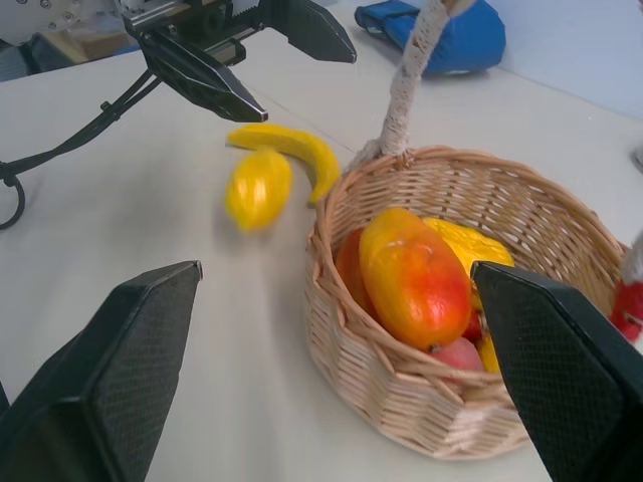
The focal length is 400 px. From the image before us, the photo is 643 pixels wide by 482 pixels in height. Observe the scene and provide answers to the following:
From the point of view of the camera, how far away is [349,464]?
0.781 ft

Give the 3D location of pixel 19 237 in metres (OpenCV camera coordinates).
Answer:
(-0.273, -0.002, 0.359)

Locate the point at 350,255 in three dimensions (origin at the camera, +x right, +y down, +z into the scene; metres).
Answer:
(0.023, 0.011, 0.272)

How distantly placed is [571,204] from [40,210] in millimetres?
463

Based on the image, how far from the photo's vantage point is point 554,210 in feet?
0.956

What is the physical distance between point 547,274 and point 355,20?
24.12 inches

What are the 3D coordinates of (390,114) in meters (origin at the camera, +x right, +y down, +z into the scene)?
(0.050, -0.085, 0.268)

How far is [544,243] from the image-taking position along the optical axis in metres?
0.302

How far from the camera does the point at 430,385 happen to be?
187 mm

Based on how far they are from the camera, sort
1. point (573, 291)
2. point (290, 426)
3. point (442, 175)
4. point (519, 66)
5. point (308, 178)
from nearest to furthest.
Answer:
1. point (573, 291)
2. point (290, 426)
3. point (442, 175)
4. point (308, 178)
5. point (519, 66)

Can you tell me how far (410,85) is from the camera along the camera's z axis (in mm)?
246

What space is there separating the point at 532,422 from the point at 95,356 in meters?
0.077

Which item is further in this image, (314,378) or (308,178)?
(308,178)

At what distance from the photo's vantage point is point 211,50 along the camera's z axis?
0.236 meters

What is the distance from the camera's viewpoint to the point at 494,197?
12.43 inches

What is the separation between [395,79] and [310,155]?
0.644 ft

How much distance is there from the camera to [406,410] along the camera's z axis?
0.696ft

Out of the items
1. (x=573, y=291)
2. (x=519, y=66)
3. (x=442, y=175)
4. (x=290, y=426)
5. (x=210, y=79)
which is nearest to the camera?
(x=573, y=291)

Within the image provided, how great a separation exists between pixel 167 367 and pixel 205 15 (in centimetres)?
20.9

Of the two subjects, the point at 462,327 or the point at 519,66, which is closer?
the point at 462,327

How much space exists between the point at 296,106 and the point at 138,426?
1.708 feet

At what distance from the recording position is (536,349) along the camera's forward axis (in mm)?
73

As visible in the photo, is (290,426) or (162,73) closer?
(162,73)
